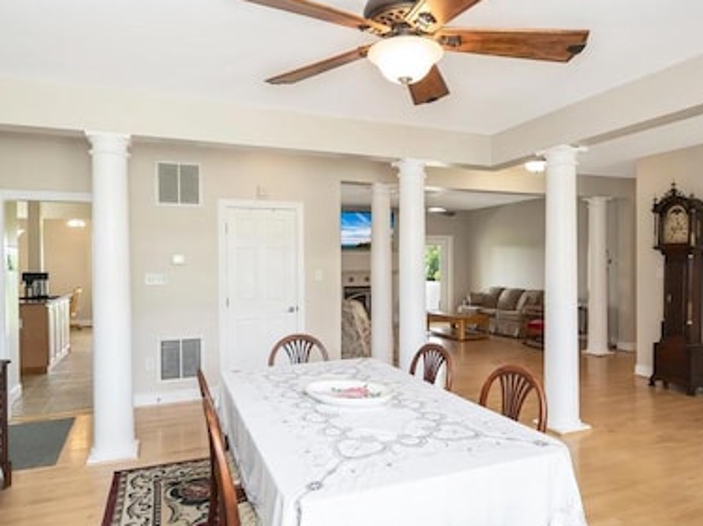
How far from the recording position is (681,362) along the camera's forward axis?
5224 mm

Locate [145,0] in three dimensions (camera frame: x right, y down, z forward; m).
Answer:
(-0.92, -1.17, 2.34)

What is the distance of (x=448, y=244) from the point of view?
1193cm

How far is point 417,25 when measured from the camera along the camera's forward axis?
74.2 inches

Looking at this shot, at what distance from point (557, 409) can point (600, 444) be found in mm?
432

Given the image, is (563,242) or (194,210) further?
(194,210)

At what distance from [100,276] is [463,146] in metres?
3.15

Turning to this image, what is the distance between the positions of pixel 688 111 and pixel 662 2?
3.22 feet

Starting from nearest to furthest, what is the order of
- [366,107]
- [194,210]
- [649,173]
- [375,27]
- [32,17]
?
[375,27] → [32,17] → [366,107] → [194,210] → [649,173]

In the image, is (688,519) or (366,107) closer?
(688,519)

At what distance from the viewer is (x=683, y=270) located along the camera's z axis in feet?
17.4

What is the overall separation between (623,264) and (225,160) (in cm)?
643

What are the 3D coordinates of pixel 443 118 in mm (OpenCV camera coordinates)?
(746, -1166, 4220)

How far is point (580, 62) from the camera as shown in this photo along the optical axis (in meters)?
3.04

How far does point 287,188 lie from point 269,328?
147 cm

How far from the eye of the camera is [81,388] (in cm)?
560

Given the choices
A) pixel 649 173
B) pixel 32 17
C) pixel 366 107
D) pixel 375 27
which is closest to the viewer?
pixel 375 27

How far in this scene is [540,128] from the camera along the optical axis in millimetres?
4167

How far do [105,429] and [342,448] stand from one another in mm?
2574

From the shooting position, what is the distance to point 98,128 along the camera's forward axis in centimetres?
350

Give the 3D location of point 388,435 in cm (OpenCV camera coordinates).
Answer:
(13, 62, 182)

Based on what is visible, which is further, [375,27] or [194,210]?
[194,210]

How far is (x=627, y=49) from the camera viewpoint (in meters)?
2.87
